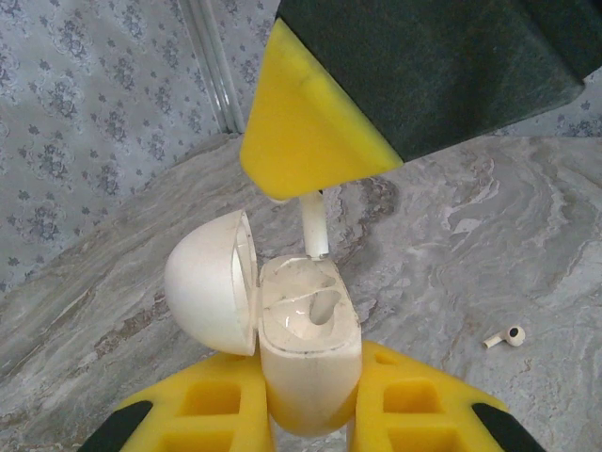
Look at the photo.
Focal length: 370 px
Camera-to-pixel (222, 185) range?
A. 44in
B. 22in
B
Which is the closer of the two, pixel (229, 253) or pixel (85, 54)?
A. pixel (229, 253)
B. pixel (85, 54)
A
How far off is pixel (173, 384) from whoever took this picture?
A. 3in
B. 6in
A
So which is further, pixel (453, 387) or pixel (86, 41)?
A. pixel (86, 41)
B. pixel (453, 387)
A
What's the spatial distance between pixel (453, 387) and pixel (173, 384)?
A. 2in
B. 1in
C. 3in
A
